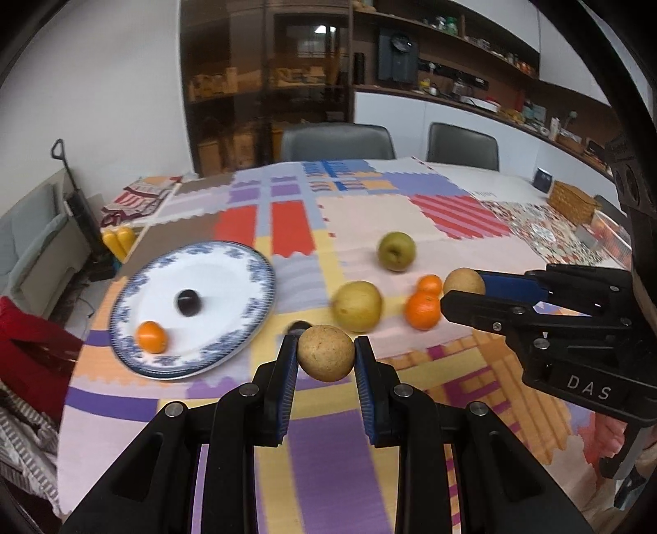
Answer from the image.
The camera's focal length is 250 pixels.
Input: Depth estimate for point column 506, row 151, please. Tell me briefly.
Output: Somewhere near 122.0 cm.
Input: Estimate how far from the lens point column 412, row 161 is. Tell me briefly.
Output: 71.5 cm from the camera.
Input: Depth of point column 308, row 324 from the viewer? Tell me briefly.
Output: Estimated at 22.8 cm.
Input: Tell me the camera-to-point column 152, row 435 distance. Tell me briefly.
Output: Close to 5.3 cm.
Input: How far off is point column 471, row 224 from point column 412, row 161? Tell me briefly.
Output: Straight line: 40.3 cm.
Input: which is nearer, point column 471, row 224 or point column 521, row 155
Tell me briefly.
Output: Point column 471, row 224 is the nearer one.
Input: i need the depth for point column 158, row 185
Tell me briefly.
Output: I'd say 117.7 cm.
